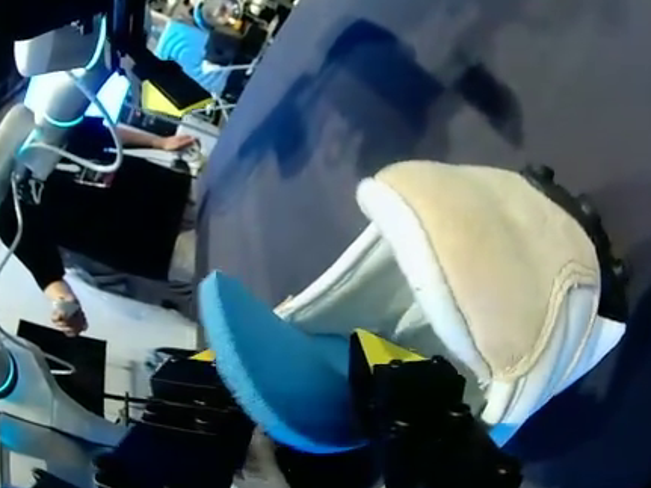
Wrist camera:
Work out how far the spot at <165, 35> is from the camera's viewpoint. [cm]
219.7cm
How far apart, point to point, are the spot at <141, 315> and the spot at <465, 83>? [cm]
334.1cm
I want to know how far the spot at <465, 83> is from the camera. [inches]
7.3in
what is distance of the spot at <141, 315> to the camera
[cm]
276.8cm
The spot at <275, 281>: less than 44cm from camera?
yes
